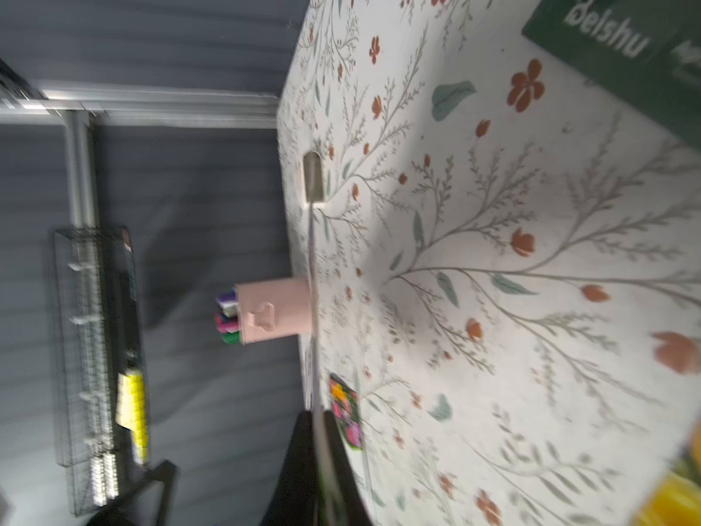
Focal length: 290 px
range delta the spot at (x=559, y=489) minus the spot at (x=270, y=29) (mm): -291
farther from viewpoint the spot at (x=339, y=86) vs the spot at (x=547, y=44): spot at (x=339, y=86)
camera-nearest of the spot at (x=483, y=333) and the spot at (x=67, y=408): spot at (x=483, y=333)
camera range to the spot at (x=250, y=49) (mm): 460
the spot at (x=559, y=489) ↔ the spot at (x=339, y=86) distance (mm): 311
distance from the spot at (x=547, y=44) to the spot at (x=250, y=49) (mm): 484
